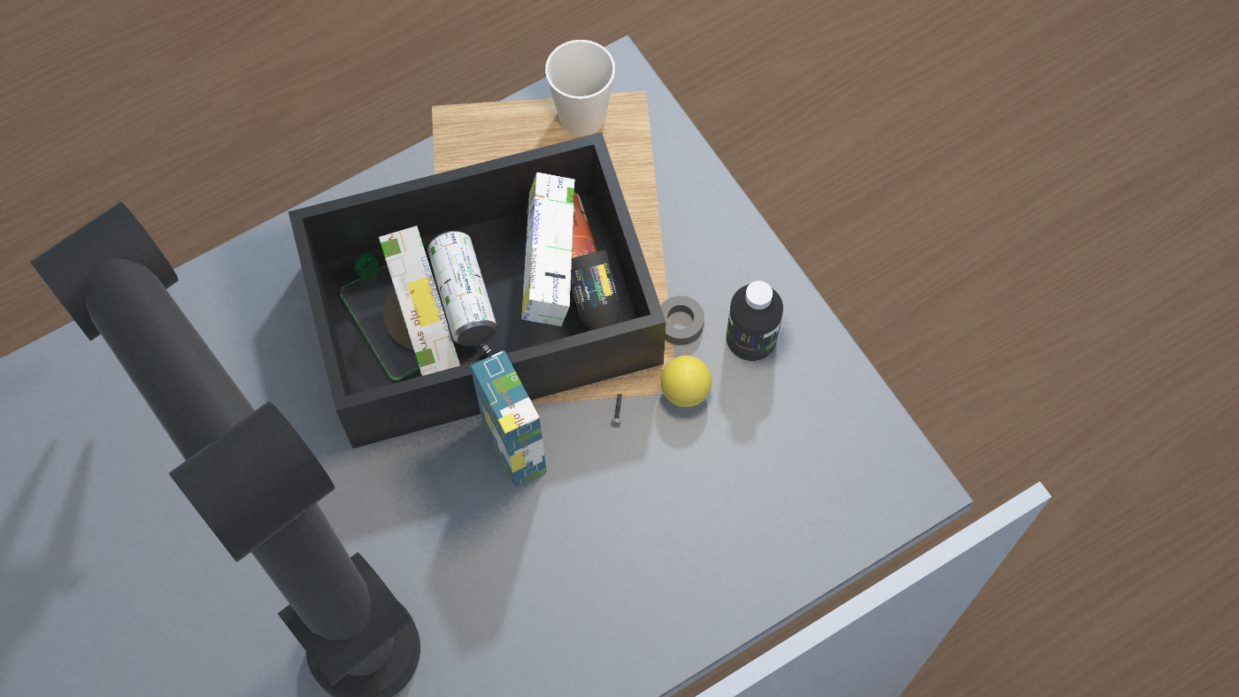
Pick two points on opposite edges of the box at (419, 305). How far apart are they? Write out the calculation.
Real span ≈ 16.7 cm
Edge pixels: (397, 232), (440, 369)
Span in the image = √((440 - 397)² + (369 - 232)²) = 144 px
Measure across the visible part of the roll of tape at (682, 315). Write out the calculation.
Real span ≈ 6.1 cm
Edge pixels: (680, 295), (686, 343)
Span in the image = √((686 - 680)² + (343 - 295)²) = 48 px
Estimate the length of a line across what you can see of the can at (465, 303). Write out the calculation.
Real span ≈ 14.1 cm
Edge pixels: (445, 233), (478, 344)
Span in the image = √((478 - 445)² + (344 - 233)²) = 116 px
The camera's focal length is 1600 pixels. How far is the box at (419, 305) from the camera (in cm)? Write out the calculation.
Depth = focal length × real span / span in the image = 1600 × 16.7 / 144 = 185.6 cm
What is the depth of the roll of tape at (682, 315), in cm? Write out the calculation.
Depth = focal length × real span / span in the image = 1600 × 6.1 / 48 = 203.3 cm
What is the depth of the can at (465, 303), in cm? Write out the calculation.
Depth = focal length × real span / span in the image = 1600 × 14.1 / 116 = 194.5 cm
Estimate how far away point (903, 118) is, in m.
3.121
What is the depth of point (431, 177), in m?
1.878
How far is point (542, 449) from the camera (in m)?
1.786
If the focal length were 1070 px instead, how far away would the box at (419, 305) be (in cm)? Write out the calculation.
Depth = focal length × real span / span in the image = 1070 × 16.7 / 144 = 124.1 cm
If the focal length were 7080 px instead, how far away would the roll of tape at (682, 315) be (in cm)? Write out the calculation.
Depth = focal length × real span / span in the image = 7080 × 6.1 / 48 = 899.8 cm
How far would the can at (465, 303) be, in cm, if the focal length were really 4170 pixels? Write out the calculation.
Depth = focal length × real span / span in the image = 4170 × 14.1 / 116 = 506.9 cm
